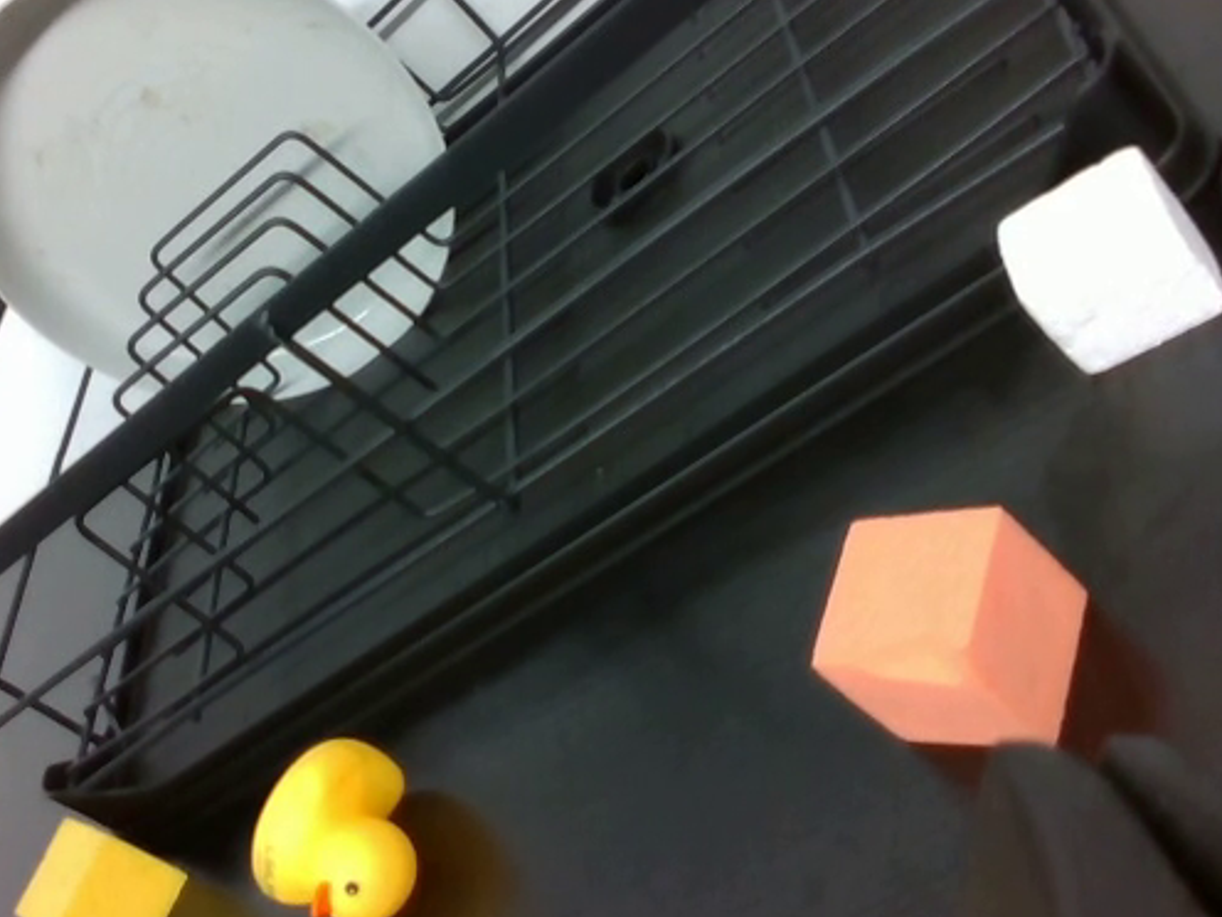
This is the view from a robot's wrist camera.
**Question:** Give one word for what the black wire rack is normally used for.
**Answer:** Drying

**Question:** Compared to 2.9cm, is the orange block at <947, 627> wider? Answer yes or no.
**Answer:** yes

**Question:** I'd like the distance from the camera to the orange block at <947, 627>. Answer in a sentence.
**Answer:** Along the camera's viewing axis, the orange block at <947, 627> is 31.1cm out.

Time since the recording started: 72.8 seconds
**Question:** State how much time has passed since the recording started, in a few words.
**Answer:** 72.8 seconds

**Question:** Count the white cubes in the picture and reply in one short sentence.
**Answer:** There is one white cube.

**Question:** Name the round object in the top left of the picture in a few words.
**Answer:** A white plate

